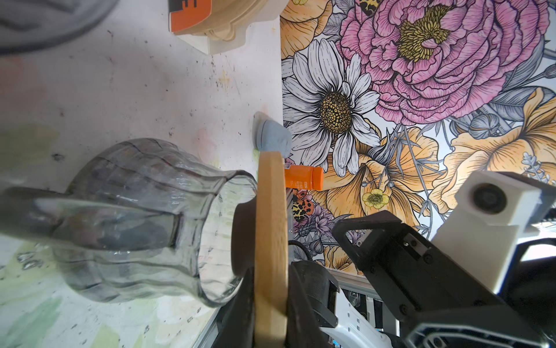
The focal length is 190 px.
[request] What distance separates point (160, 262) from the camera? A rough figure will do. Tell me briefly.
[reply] Relative to the camera, point (160, 262) sits at a depth of 10cm.
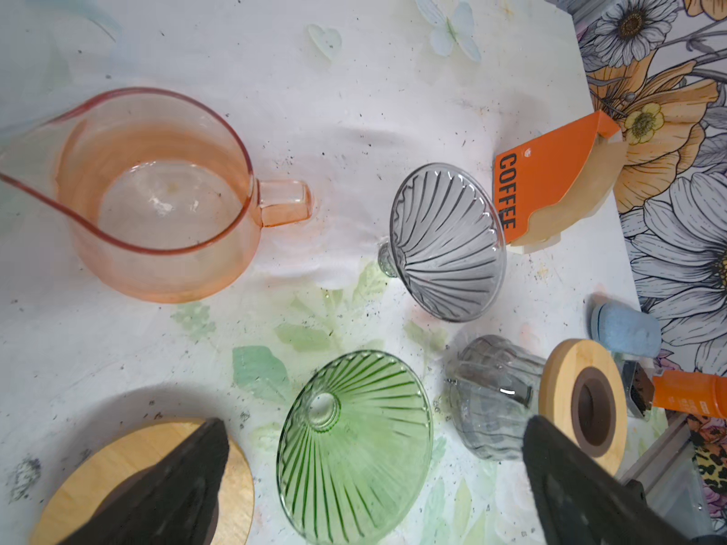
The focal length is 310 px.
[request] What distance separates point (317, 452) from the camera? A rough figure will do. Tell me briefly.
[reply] Relative to the camera, point (317, 452) sits at a depth of 22cm.
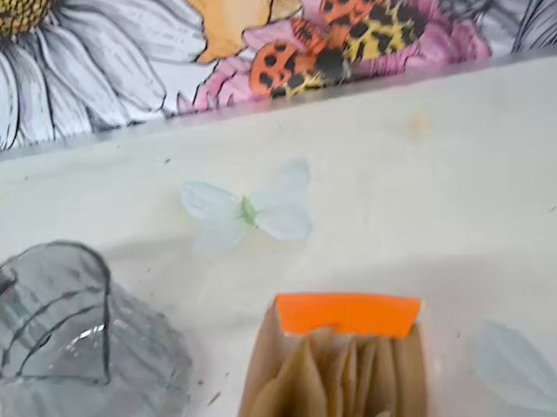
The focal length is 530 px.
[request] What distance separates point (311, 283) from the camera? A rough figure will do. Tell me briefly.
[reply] Relative to the camera, point (311, 283) sits at a depth of 34cm.
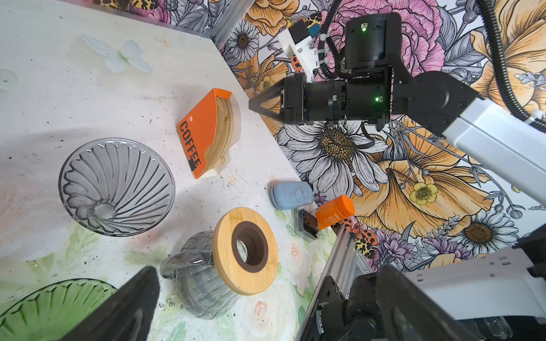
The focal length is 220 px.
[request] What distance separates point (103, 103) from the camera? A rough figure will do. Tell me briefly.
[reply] Relative to the camera, point (103, 103) sits at a depth of 36cm.
